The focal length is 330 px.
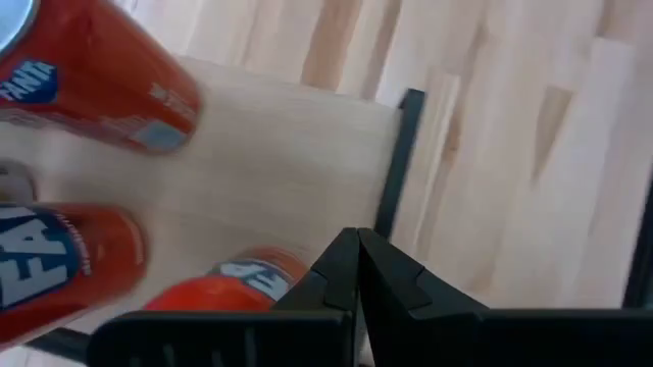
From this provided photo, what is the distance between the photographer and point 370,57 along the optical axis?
1.234ft

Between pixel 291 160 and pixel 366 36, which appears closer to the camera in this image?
pixel 291 160

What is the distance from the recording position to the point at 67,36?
0.366ft

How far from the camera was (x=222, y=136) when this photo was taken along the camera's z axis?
222mm

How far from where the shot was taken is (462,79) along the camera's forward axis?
373mm

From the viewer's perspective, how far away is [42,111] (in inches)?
4.71

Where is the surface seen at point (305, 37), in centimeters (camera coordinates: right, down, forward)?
(-2.6, -17.2, 37.9)

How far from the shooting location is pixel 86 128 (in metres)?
0.146

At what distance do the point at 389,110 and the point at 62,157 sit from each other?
0.730ft

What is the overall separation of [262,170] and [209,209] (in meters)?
0.043

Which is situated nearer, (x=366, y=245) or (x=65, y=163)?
(x=366, y=245)

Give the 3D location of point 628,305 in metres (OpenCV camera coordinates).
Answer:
(0.324, 0.129, 0.354)

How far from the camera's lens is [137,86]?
0.148m

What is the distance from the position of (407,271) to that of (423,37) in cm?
37.0

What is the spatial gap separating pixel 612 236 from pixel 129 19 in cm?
47.2

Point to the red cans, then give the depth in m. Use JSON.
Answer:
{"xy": [92, 83], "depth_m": 0.124}

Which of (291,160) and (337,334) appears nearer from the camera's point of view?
(337,334)

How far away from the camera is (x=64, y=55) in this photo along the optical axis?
0.111 m
